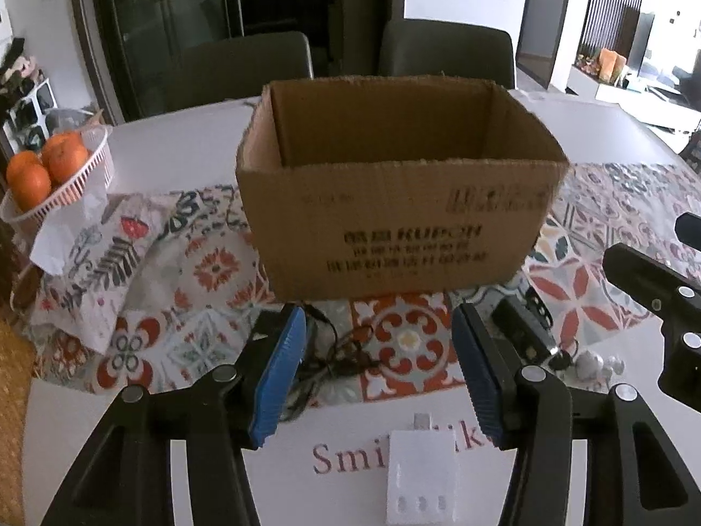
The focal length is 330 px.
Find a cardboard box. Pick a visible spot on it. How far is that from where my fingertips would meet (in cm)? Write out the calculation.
Where the fingertips would meet: at (377, 313), depth ≈ 13.1 cm
Cardboard box: at (374, 185), depth ≈ 20.2 cm
Ahead = object depth − fingertip depth = 20.2 − 13.1 = 7.1 cm
Right of the fingertips ≈ -0.2 cm
Down from the fingertips ≈ -6.0 cm
Distance = √(ahead² + right² + down²) = √(7.1² + (-0.2)² + (-6.0)²) = 9.3 cm
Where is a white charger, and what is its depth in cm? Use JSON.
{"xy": [422, 459], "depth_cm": 19.0}
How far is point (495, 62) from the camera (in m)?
0.787
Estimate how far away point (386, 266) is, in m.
0.266
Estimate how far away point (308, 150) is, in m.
0.340
